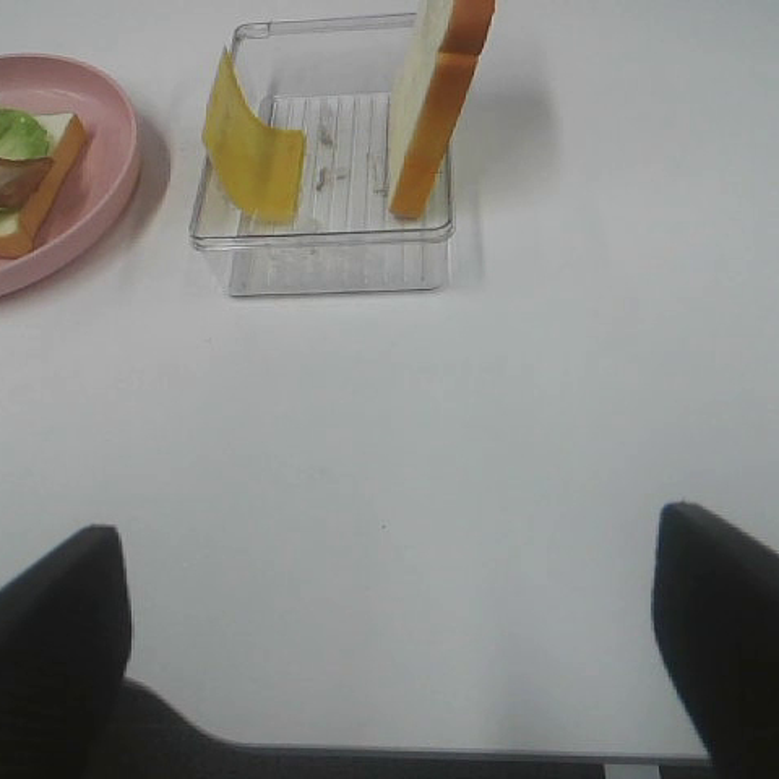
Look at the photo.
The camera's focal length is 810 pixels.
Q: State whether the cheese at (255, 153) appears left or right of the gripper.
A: Left.
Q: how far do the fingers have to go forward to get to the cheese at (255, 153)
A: Around 0.406 m.
